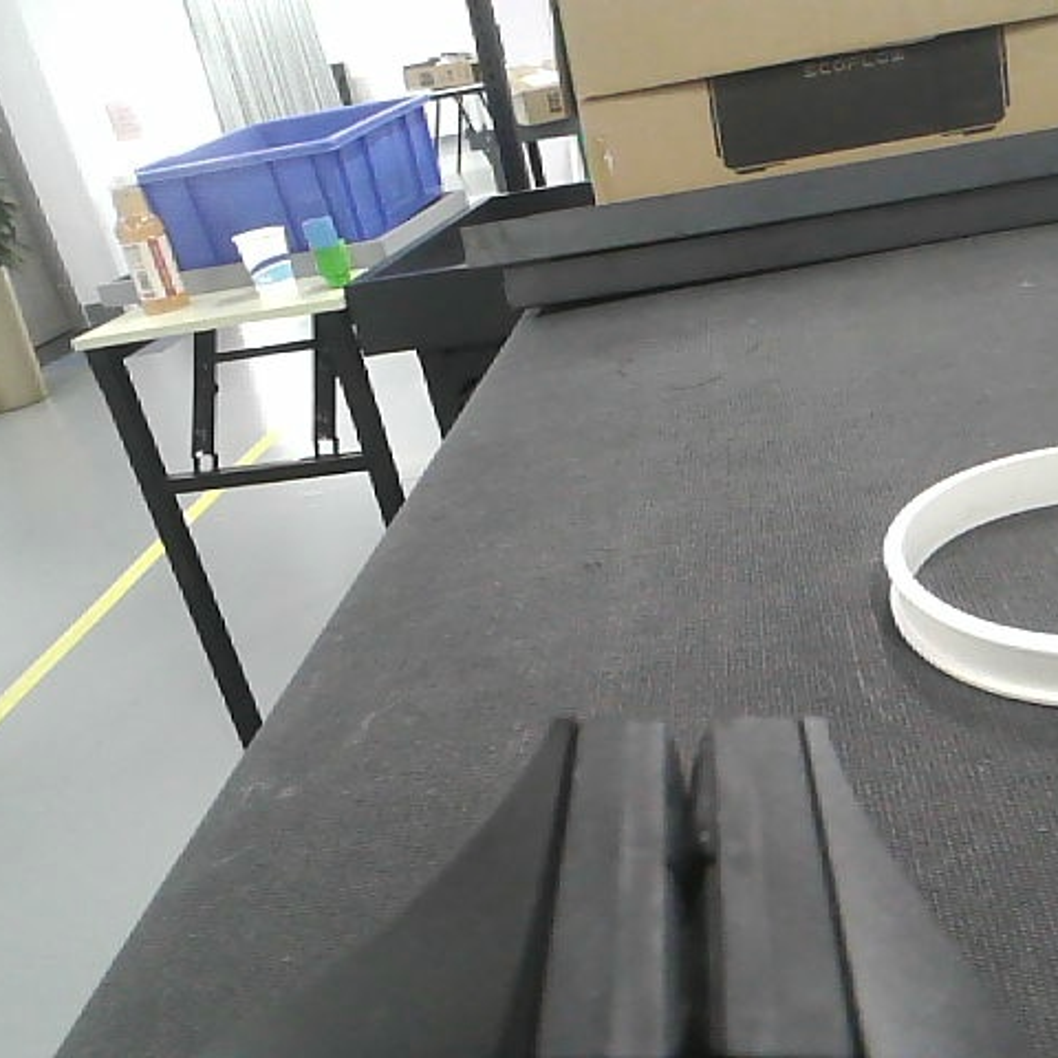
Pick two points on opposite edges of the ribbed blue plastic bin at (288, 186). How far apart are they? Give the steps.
Physical size ≈ 49.1 cm
Edge pixels: (158, 213), (437, 157)
Size in pixels = √((437 − 158)² + (213 − 157)²) = 285 px
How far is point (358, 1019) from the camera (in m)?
0.074
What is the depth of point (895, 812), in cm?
32.2
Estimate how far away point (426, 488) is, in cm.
66.2
